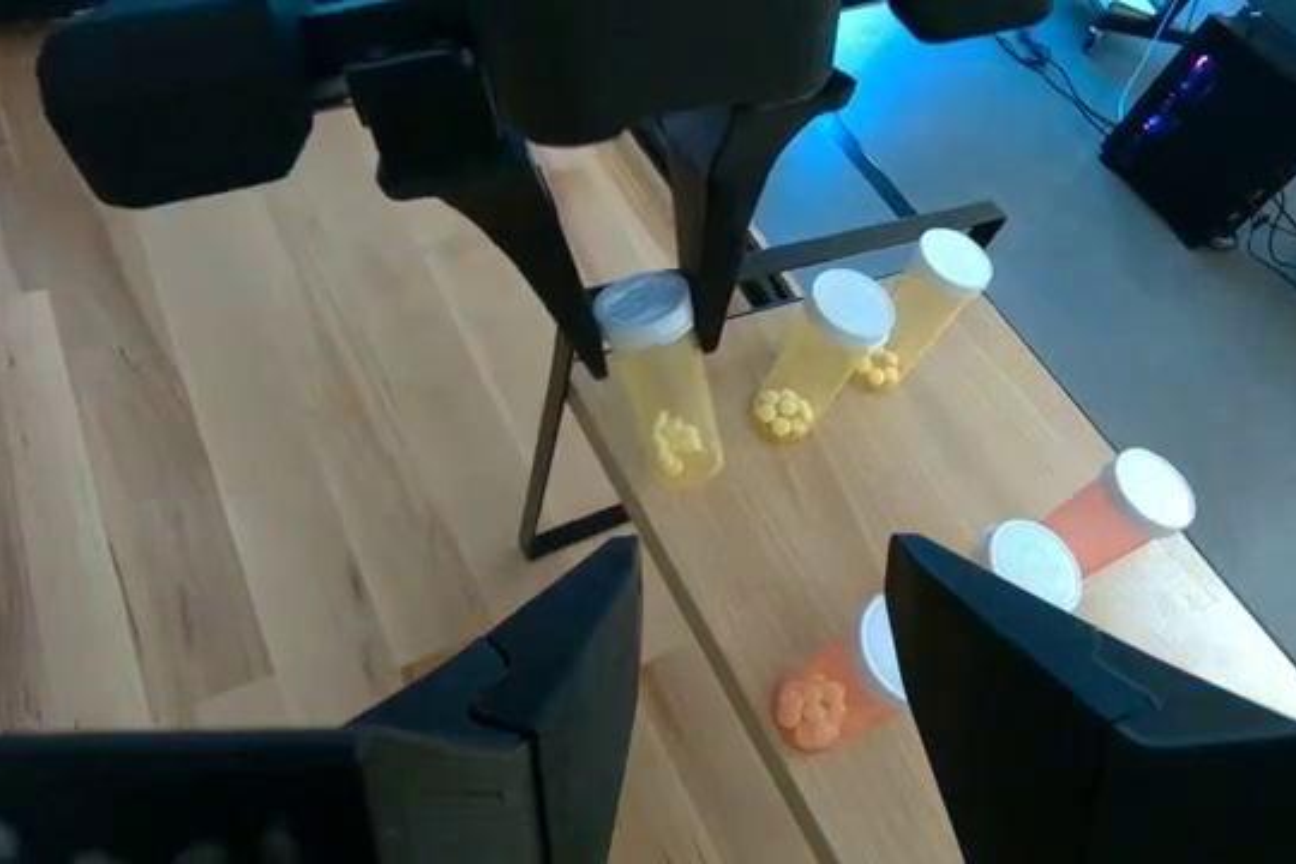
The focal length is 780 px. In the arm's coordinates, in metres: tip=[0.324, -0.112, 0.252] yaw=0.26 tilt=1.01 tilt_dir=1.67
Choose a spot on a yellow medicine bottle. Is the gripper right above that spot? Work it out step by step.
Yellow medicine bottle: at (644, 310)
Where the gripper would land: (564, 845)
Error right in the image ≈ -0.015 m, after correcting for the viewing angle (in raw pixels, the point is right of the landing spot)
Error up in the image ≈ 0.093 m
Image right, in the arm's axes = (cos(yaw), sin(yaw)) = (cos(0.26), sin(0.26)) = (0.966, 0.257)
Image up, in the arm's axes = (-sin(yaw), cos(yaw)) = (-0.257, 0.966)
Move = error right * image right + error up * image up = -0.015 * (0.966, 0.257) + 0.093 * (-0.257, 0.966) = (-0.038, 0.086) m
Goal = tip + move = (0.324, -0.112) + (-0.038, 0.086) = (0.286, -0.026) m
Length of the move = sqrt((-0.038)^2 + 0.086^2) = 0.094 m
Lined up (within 0.02 m)? 0.094 >= 0.02, so no
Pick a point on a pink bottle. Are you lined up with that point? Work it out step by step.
Pink bottle: at (1134, 505)
Where the gripper would land: (564, 845)
Error right in the image ≈ 0.130 m
Error up in the image ≈ 0.064 m
Image right, in the arm's axes = (cos(yaw), sin(yaw)) = (cos(0.26), sin(0.26)) = (0.966, 0.257)
Image up, in the arm's axes = (-sin(yaw), cos(yaw)) = (-0.257, 0.966)
Move = error right * image right + error up * image up = 0.130 * (0.966, 0.257) + 0.064 * (-0.257, 0.966) = (0.109, 0.095) m
Goal = tip + move = (0.324, -0.112) + (0.109, 0.095) = (0.433, -0.017) m
Length of the move = sqrt(0.109^2 + 0.095^2) = 0.145 m
Lined up (within 0.02 m)? 0.145 >= 0.02, so no
